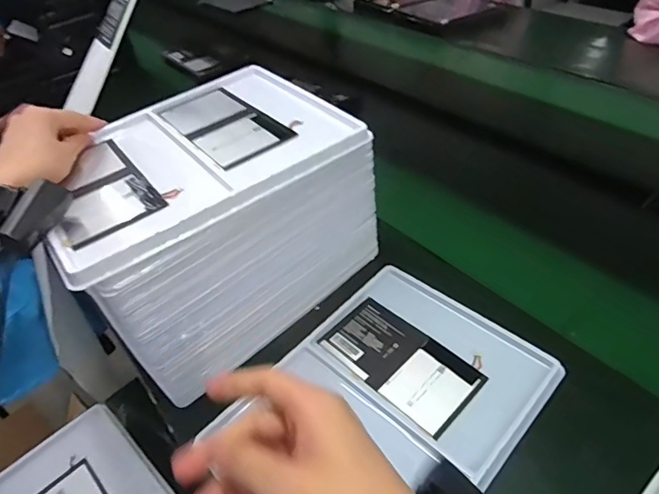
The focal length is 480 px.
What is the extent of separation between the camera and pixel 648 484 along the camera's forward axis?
40.6 cm

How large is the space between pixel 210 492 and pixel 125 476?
17.02 inches

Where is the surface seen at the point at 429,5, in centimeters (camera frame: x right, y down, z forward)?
(31.3, -75.5, 148.6)

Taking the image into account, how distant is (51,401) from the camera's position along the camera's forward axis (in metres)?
1.058

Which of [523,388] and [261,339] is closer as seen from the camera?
[523,388]

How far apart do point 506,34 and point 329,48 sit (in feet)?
1.937

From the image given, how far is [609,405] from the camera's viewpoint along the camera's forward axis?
1.507ft

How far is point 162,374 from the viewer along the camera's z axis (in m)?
0.487

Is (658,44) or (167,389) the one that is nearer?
(167,389)

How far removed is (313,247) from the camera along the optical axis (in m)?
0.555

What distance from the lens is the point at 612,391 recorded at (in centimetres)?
46.5

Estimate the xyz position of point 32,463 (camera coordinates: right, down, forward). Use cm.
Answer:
(-40.0, 29.1, 64.1)

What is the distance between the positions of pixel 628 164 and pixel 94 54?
99.3 cm

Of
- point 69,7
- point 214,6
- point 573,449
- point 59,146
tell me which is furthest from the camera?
point 214,6

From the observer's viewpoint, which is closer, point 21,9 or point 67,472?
point 67,472

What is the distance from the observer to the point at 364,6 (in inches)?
56.40

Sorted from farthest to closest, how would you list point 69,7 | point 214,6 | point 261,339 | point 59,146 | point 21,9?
1. point 214,6
2. point 69,7
3. point 21,9
4. point 261,339
5. point 59,146

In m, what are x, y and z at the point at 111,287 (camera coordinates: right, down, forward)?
(-0.182, 0.034, 0.398)

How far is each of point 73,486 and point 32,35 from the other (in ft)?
2.203

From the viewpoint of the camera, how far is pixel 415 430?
47.6cm

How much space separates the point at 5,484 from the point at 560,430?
675mm

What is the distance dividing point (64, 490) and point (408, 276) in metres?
0.526

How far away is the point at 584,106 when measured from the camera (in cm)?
110.9
